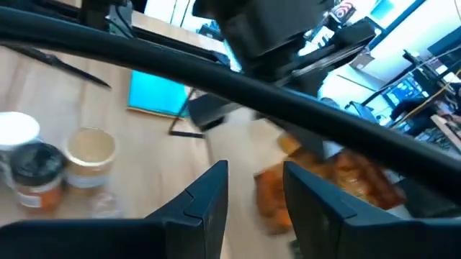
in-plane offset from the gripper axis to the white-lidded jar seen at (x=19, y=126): 25 cm to the left, then 3 cm down
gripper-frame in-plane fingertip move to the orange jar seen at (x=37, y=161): 22 cm to the left, then 6 cm down
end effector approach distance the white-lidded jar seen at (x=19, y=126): 15 cm
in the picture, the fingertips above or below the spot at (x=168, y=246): above
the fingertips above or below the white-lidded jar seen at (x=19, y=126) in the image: below
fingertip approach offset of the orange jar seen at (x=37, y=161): 12 cm
